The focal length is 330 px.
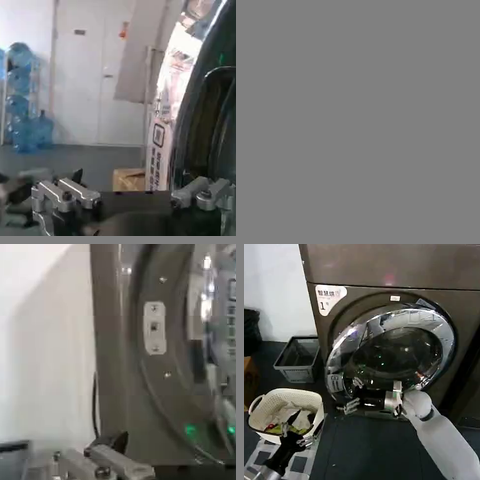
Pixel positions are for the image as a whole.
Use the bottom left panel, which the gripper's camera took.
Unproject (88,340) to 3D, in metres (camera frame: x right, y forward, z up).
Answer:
(-0.099, 1.263, 0.081)

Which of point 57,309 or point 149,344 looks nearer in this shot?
point 149,344

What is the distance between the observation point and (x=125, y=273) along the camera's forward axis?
19.74 inches

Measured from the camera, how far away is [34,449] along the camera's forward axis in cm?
125.7

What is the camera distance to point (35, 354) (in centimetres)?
123.9

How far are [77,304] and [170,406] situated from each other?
81.8 centimetres

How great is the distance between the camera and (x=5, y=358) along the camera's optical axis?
1.229m

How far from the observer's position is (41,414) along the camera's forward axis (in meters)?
1.250

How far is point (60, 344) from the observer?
1.249 meters

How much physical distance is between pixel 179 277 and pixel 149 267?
0.172 ft

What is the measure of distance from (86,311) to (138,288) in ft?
2.510

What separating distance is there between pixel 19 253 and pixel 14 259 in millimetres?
27

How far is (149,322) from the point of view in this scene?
52.3 cm

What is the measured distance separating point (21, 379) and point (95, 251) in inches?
31.79

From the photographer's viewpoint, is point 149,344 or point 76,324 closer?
point 149,344

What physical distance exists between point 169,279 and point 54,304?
781 millimetres

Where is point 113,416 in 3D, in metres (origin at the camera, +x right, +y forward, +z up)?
(-0.005, 0.529, -0.086)

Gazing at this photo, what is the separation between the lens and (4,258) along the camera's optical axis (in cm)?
121.5

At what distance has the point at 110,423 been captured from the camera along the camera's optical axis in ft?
1.750

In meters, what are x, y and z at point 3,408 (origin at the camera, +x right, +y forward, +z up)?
(-0.382, 1.236, -0.161)
